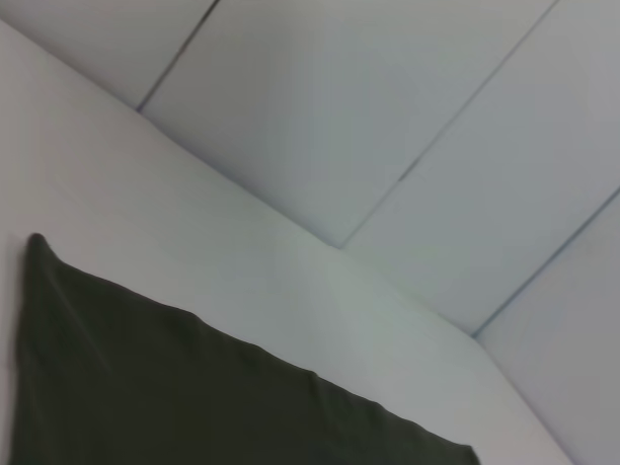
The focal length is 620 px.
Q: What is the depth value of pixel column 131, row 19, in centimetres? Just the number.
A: 78.8
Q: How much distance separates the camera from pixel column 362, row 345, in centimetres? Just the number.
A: 71.6
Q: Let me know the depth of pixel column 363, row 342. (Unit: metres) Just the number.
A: 0.726
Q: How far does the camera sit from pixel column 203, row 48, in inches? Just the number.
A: 32.4
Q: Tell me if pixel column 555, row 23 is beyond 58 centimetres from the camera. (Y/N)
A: Y
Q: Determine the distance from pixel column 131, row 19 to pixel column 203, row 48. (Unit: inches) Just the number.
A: 3.7
